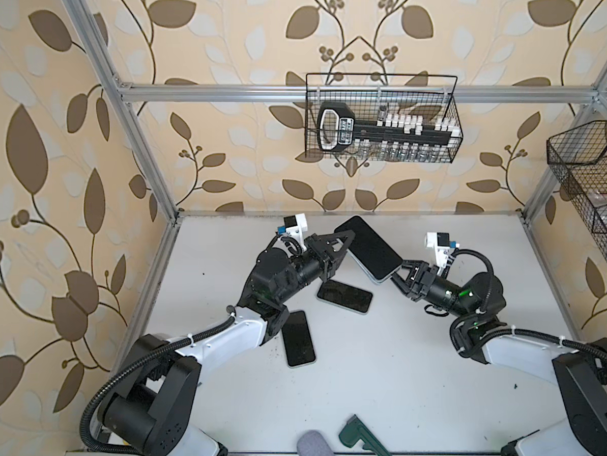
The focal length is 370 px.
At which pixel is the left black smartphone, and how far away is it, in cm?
(296, 334), 95.1 cm
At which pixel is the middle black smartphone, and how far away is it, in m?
(327, 287), 1.046 m
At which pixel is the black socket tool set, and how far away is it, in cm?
(389, 136), 85.0 cm
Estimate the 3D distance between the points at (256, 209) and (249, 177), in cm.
13.4
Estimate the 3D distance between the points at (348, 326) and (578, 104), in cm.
81.1
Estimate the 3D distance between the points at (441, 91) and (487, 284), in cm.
51.4
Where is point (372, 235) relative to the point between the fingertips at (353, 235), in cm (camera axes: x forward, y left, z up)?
-0.4, -3.7, -0.1
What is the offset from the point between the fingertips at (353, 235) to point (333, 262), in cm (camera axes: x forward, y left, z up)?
-5.2, 4.3, -5.5
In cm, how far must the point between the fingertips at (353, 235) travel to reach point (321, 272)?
10.8
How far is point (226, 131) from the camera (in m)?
1.033
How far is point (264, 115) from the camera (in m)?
0.994
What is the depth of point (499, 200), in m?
1.222
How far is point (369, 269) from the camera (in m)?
0.724
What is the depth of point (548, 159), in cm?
89.8
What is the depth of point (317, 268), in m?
0.715
